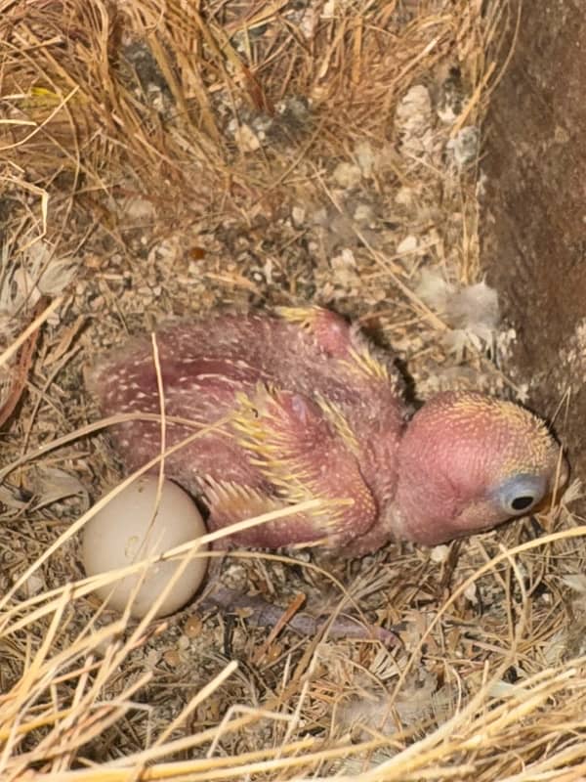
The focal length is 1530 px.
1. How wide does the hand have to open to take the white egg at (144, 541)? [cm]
~1.7 cm
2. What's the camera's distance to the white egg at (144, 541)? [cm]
~19.4 cm
